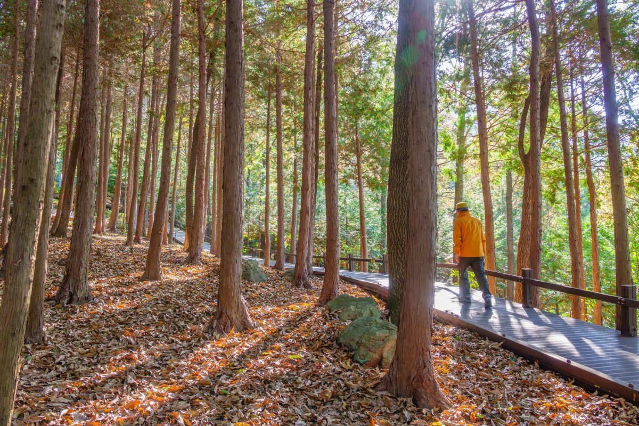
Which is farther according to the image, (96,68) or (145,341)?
(96,68)

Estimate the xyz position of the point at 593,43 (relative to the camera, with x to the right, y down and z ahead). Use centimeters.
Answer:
(776, -479, 1020)

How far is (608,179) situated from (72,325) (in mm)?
16974

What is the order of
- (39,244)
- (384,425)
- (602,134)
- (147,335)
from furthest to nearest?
1. (602,134)
2. (147,335)
3. (39,244)
4. (384,425)

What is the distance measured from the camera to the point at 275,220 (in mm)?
31703

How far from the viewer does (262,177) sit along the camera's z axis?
34531 millimetres

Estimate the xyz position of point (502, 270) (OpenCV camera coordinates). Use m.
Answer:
(15.40, 4.82, 30.33)

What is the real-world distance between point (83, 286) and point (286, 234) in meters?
24.3

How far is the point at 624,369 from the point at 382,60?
10.7 m

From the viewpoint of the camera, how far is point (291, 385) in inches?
182

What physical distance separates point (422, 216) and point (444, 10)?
7908mm

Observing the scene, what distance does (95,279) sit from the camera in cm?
879

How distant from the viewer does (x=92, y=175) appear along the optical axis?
7230mm

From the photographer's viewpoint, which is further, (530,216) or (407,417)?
(530,216)

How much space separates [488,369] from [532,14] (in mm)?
8534

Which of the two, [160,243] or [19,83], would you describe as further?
[19,83]

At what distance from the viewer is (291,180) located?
77.8 feet

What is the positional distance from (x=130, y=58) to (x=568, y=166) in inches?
671

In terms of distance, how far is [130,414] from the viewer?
142 inches

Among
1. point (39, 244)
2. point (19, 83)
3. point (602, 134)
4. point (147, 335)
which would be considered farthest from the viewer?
point (19, 83)

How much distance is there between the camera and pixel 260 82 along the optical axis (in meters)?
16.4

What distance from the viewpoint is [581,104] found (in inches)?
492

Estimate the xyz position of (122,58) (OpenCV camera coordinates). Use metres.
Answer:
(-7.34, -5.74, 13.41)
